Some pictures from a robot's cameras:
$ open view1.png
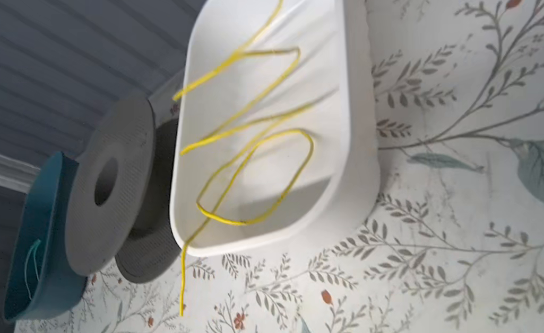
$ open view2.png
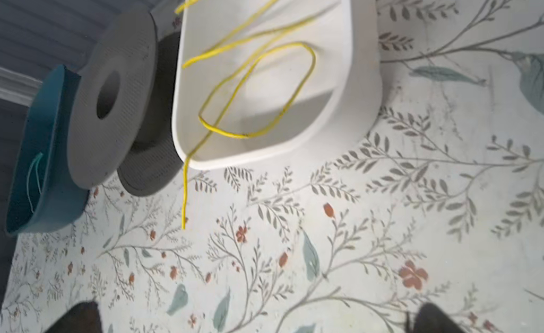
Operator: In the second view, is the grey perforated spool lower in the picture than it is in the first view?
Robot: No
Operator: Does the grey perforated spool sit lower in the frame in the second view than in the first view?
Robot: No
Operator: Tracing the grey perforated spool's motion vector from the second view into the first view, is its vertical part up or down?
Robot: Down
